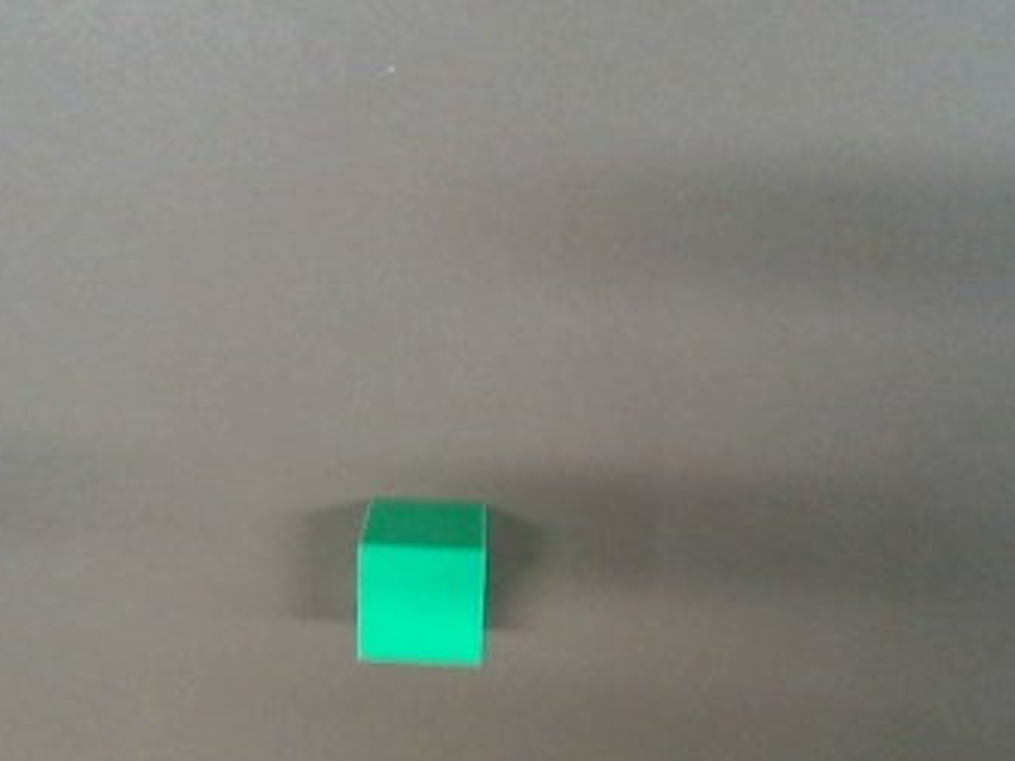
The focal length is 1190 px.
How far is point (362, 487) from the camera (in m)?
0.35
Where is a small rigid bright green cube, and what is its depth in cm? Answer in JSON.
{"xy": [426, 548], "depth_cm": 31.4}
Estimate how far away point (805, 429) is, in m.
0.33
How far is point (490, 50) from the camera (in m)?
0.31
